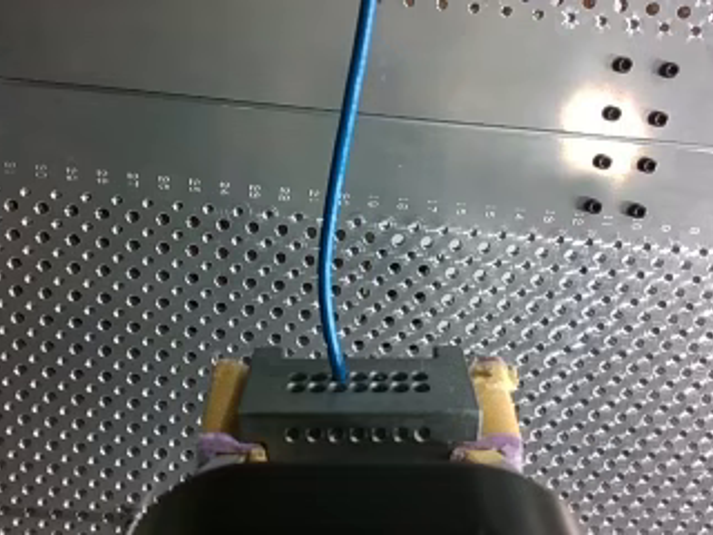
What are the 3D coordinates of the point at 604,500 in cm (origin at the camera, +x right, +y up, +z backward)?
(19.4, -18.2, -52.2)

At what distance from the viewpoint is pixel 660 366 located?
491mm

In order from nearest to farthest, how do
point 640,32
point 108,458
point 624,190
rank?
point 640,32, point 624,190, point 108,458

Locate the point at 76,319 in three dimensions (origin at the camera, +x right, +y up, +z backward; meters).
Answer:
(-0.198, -0.037, -0.475)

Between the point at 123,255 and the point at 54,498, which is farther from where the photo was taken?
the point at 54,498

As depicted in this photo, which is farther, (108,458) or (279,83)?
(108,458)

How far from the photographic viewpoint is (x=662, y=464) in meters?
0.515

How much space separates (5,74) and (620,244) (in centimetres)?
41.8

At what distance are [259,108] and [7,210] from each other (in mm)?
182

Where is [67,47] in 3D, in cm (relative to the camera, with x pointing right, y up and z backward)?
(-17.9, 13.6, -42.2)

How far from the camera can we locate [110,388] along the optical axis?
1.597 ft

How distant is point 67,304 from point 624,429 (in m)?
0.416

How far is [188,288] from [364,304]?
0.123 metres

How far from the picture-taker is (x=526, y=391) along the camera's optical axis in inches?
19.47

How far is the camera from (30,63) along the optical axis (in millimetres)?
424

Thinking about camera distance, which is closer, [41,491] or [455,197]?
[455,197]

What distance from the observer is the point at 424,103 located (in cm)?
43.5

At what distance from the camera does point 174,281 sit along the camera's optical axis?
465mm

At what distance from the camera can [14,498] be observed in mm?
512

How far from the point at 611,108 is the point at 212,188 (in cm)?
26.4

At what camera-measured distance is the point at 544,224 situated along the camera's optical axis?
459 mm

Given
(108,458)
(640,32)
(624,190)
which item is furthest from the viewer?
(108,458)

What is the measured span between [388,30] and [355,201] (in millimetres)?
109
